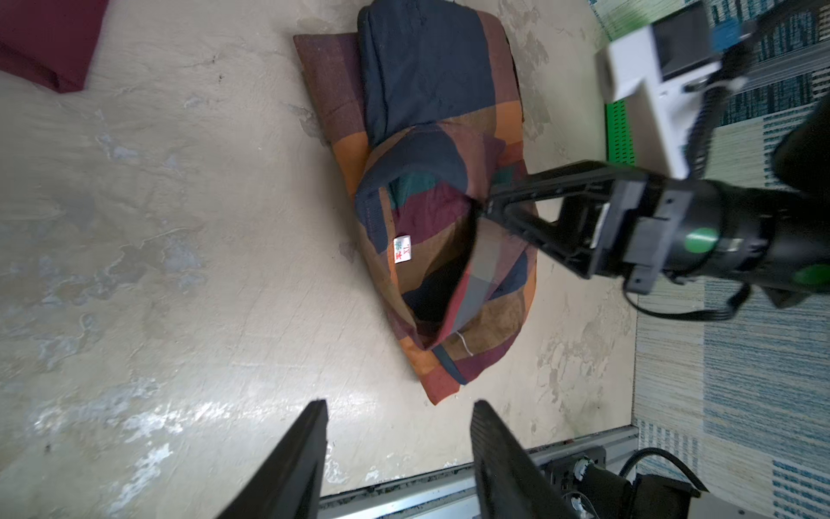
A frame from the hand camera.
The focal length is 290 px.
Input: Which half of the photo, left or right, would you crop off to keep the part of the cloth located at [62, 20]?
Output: right
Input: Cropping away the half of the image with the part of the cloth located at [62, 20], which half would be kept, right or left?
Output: right
